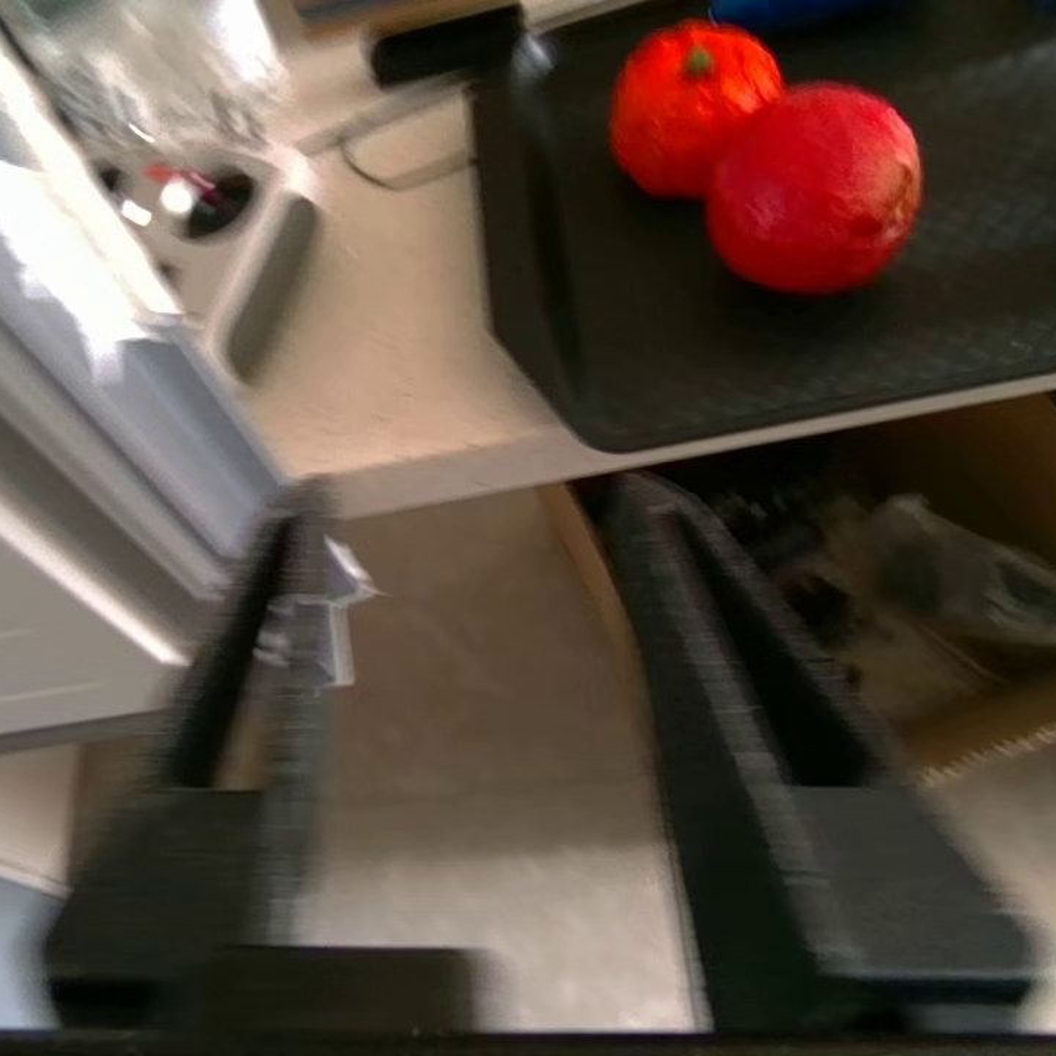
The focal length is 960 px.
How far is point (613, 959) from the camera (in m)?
1.073
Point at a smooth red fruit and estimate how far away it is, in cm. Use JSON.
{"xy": [813, 203], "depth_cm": 37.7}
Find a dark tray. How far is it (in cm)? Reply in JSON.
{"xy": [1055, 276], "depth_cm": 38.6}
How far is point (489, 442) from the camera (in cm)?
45.4
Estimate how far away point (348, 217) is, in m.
0.583
